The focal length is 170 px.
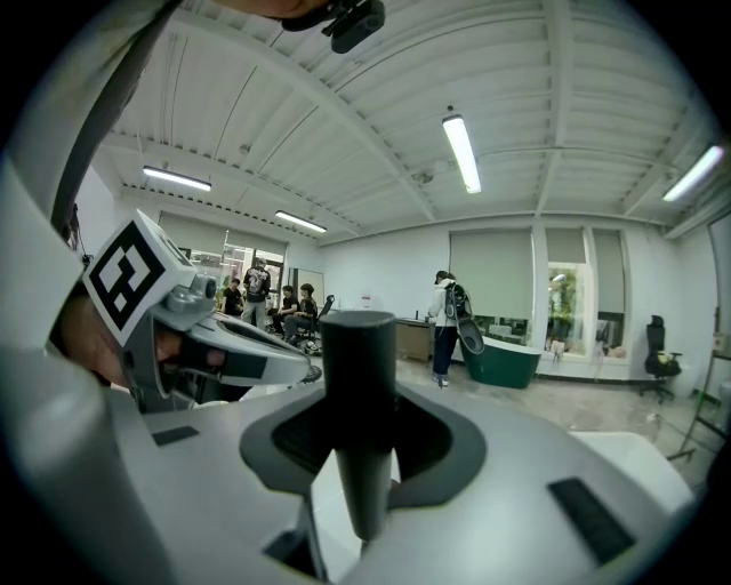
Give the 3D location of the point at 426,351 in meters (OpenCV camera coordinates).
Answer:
(0.966, 0.915, 2.650)

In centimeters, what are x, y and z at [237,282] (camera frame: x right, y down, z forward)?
(-303.5, -28.6, 347.7)

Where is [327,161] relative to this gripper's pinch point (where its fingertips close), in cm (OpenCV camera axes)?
(-53.0, -185.3, 185.6)

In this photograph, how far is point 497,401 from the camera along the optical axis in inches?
59.98

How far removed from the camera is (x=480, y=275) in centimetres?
282.0

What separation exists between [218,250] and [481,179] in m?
5.519

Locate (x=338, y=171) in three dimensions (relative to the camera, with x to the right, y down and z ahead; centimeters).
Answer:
(-41.0, -178.0, 217.3)

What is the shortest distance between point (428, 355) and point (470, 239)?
2284mm

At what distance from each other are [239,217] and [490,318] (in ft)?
19.163

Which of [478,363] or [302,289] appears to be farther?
[302,289]

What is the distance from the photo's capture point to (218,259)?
136.21 inches

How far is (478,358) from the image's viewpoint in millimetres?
2104

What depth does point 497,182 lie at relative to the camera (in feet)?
6.167

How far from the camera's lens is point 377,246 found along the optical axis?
13.088ft

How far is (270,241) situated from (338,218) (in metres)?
2.205

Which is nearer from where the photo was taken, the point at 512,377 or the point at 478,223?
the point at 512,377

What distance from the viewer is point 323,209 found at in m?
3.192

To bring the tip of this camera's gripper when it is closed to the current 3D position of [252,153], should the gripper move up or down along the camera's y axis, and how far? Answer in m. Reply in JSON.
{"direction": "up", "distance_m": 1.955}

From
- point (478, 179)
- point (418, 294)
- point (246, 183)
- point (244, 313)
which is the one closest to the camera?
point (478, 179)

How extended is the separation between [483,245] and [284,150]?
11.496ft

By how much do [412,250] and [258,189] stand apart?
120.74 inches

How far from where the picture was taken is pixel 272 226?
4092 mm

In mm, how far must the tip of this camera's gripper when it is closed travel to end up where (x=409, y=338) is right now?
2868

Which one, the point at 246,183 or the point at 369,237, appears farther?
the point at 369,237

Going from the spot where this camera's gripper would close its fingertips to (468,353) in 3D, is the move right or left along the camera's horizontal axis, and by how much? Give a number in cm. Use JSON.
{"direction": "right", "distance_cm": 148.8}

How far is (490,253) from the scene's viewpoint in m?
2.709

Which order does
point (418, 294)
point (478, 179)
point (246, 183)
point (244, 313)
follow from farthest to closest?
point (418, 294) > point (244, 313) > point (246, 183) > point (478, 179)
